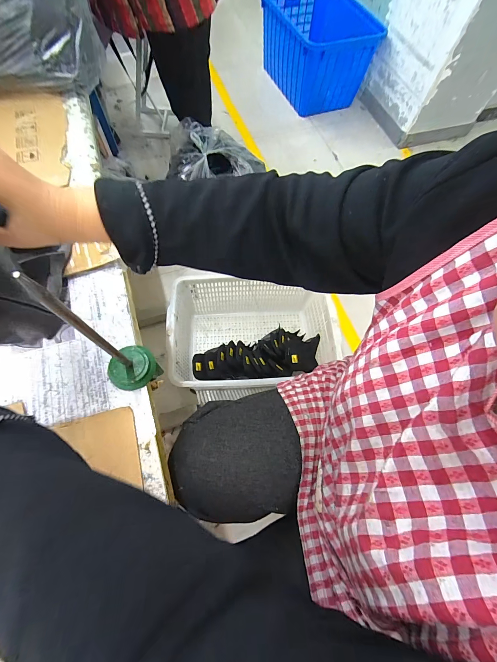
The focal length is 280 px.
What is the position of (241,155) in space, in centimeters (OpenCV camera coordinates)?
(-2.8, -74.6, 120.0)

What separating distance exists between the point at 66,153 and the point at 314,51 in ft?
5.383

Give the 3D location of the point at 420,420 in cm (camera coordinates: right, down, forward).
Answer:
(11.3, 5.9, 18.6)

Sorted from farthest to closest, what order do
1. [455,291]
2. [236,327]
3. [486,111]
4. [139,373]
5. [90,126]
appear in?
[486,111], [236,327], [90,126], [139,373], [455,291]

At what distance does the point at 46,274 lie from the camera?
1.398 ft

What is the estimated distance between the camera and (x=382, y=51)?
1745 mm

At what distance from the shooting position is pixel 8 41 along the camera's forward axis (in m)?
0.549

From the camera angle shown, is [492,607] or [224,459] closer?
[492,607]

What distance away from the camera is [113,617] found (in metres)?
0.152

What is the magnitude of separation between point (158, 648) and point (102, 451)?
9.93 inches

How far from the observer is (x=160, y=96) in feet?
5.510

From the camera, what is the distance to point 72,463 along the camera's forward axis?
0.209 meters

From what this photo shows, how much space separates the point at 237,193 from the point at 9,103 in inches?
27.21

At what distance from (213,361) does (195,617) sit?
35.06 inches

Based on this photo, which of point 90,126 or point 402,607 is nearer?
point 402,607

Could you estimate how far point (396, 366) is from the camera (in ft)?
0.758

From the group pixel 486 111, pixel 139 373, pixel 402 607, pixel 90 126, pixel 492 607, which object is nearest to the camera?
pixel 492 607

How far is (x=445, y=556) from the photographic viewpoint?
0.480 ft

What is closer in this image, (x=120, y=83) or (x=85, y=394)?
(x=85, y=394)

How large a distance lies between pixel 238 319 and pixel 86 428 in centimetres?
91.5

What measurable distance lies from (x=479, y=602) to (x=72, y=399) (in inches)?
16.64

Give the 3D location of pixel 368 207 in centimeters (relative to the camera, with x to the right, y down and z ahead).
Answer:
(10.4, -10.7, 24.4)

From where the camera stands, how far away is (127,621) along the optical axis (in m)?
0.151
